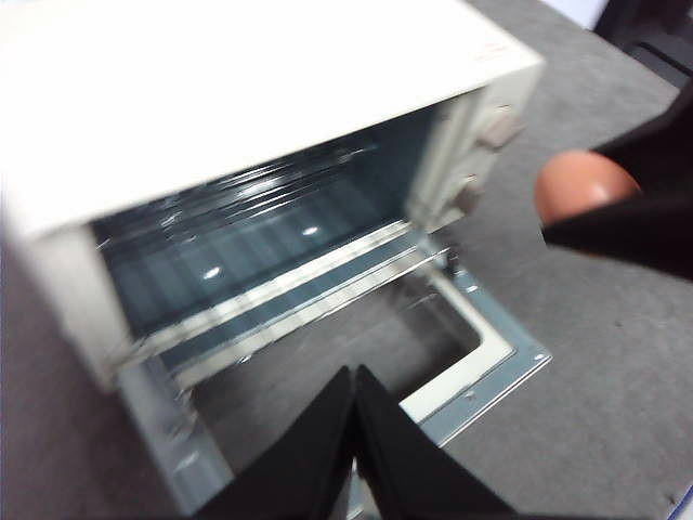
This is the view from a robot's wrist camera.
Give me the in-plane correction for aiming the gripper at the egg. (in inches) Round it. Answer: Right: 3 inches; up: 1 inch.
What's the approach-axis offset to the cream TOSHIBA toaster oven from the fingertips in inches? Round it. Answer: 15 inches.
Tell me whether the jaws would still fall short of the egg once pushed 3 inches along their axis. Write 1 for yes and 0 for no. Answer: 0
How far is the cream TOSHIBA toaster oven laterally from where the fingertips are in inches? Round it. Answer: Left: 3 inches.
